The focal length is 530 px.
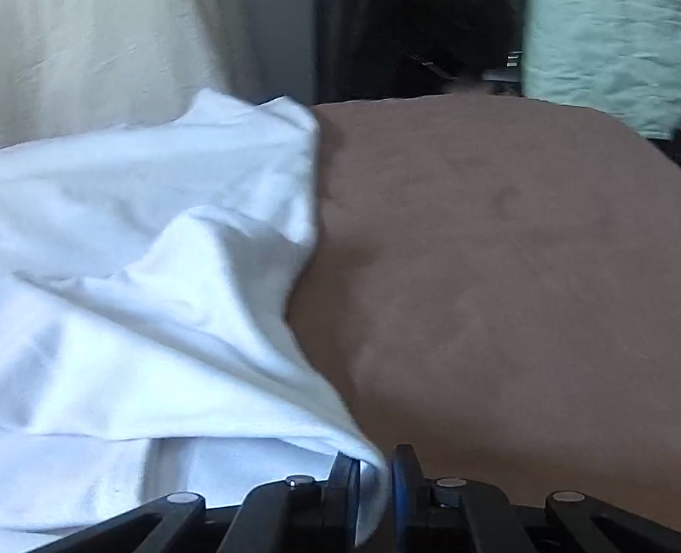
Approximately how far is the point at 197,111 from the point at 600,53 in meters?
0.66

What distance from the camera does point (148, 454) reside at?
0.520ft

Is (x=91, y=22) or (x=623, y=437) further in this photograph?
(x=91, y=22)

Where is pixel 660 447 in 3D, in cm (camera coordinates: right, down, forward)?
(11.8, 6.1, 16.4)

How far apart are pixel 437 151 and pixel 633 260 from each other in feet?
0.66

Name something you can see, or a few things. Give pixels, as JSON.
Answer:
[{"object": "shirt", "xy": [95, 299]}]

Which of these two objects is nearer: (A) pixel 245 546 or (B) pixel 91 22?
(A) pixel 245 546

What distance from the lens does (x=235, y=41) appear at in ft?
2.79

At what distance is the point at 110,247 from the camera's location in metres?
0.34

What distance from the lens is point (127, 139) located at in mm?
509

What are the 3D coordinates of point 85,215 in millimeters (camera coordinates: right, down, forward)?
(-203, -52, 393)

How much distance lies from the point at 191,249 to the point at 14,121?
0.78m

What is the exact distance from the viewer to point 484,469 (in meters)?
0.17

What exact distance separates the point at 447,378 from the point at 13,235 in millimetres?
374

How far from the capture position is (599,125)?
47.9cm

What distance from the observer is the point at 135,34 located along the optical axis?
2.489 ft

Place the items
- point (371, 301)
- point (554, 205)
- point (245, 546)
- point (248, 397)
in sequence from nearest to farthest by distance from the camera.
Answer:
point (245, 546)
point (248, 397)
point (371, 301)
point (554, 205)

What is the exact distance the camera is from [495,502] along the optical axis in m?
0.09
